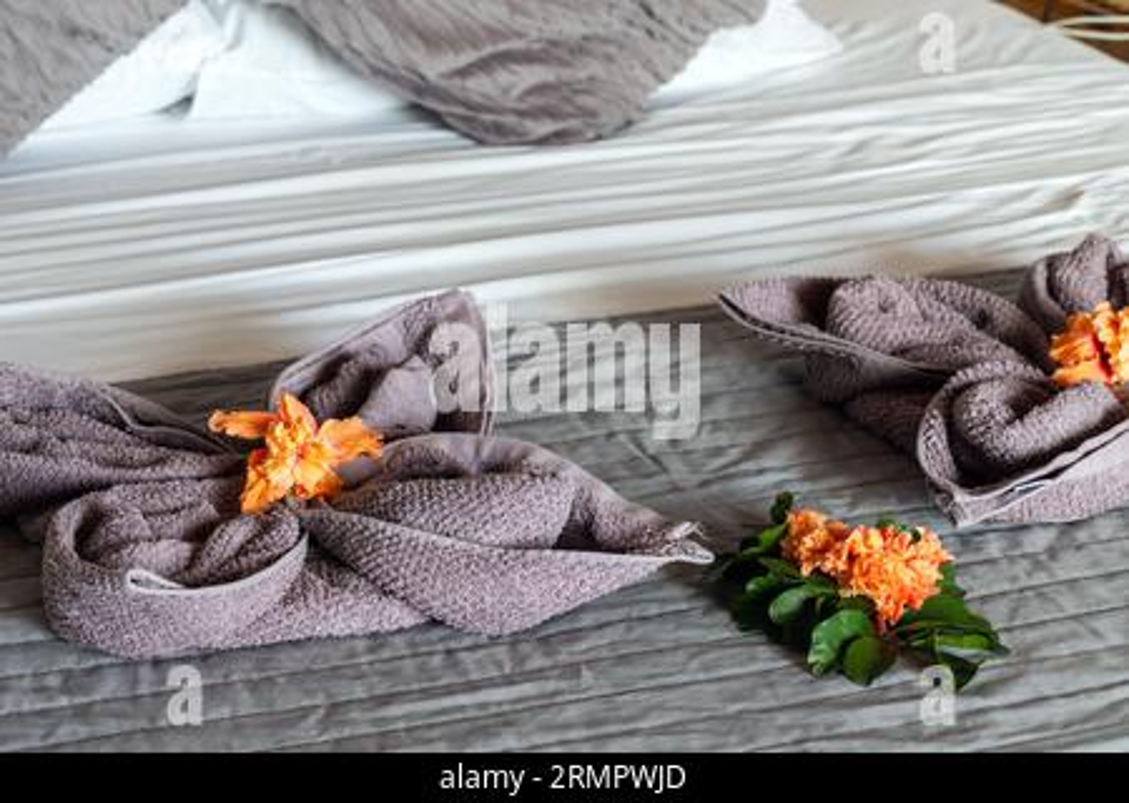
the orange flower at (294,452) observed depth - 1.64 m
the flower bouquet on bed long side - 0.20 m
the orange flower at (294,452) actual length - 0.12 m
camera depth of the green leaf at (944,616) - 1.57 m
